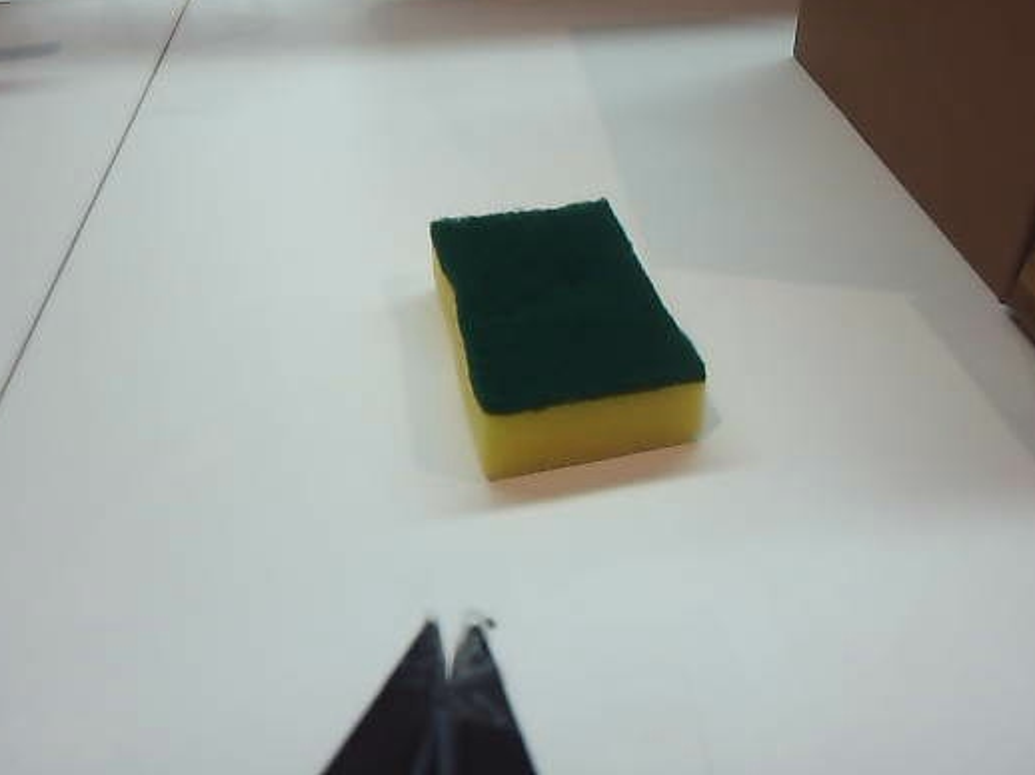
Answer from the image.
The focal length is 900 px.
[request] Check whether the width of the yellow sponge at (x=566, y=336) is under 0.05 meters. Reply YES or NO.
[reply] NO
